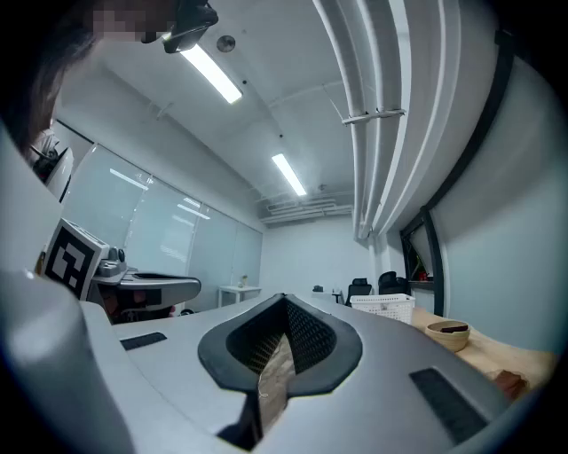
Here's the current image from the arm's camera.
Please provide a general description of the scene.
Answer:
The photo is a wide-angle view of an indoor room with pale walls, large glass panels on the left and thick pipes running along the ceiling. A grey device with a dark, textured opening fills the foreground, and a similar device bearing a black-and-white marker is visible on the left. On the right, a wooden surface holds several items, and dark chairs stand towards the back.
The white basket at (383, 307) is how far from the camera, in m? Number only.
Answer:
0.54
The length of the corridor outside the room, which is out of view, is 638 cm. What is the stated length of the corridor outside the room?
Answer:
638 cm
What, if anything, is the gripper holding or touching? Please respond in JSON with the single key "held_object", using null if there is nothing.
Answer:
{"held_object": null}
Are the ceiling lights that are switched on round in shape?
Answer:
No, they are long and straight.
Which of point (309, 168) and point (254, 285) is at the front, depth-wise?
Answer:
point (309, 168)
